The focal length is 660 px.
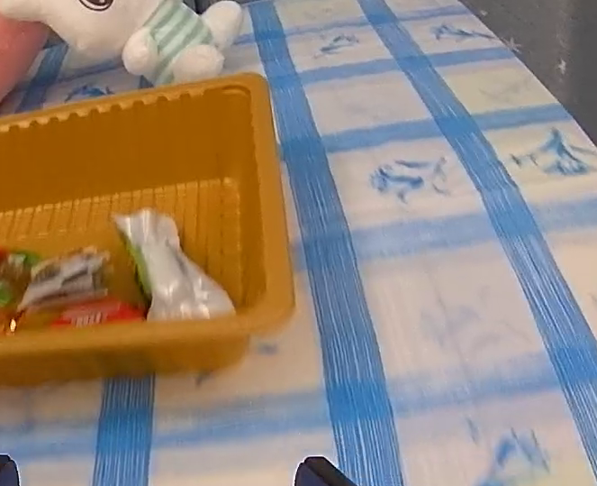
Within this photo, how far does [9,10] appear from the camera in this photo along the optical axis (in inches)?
18.85

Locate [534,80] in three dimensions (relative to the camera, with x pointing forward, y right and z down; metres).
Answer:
(0.527, 0.200, -0.135)

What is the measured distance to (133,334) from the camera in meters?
0.276

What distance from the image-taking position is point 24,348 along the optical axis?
0.275 meters

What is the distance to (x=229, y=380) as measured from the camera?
33.0cm

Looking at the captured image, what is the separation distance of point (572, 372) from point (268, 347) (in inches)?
6.20

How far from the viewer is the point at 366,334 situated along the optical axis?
1.134 feet

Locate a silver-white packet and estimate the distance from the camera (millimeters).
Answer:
(173, 271), 350 millimeters

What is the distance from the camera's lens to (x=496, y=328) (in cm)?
34.0

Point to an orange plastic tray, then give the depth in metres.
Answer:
(272, 190), 0.337 metres

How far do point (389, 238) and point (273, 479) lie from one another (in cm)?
16.8

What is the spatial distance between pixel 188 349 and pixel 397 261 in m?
0.136

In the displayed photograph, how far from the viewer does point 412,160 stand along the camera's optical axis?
454mm

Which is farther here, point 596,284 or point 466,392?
point 596,284

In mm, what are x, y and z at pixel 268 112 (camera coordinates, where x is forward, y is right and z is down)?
(390, -16, -76)

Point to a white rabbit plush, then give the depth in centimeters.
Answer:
(128, 10), 49.5 centimeters

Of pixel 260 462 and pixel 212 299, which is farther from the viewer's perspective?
pixel 212 299

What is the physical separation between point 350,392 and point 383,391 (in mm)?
16

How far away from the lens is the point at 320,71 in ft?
1.866

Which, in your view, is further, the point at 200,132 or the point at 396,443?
the point at 200,132
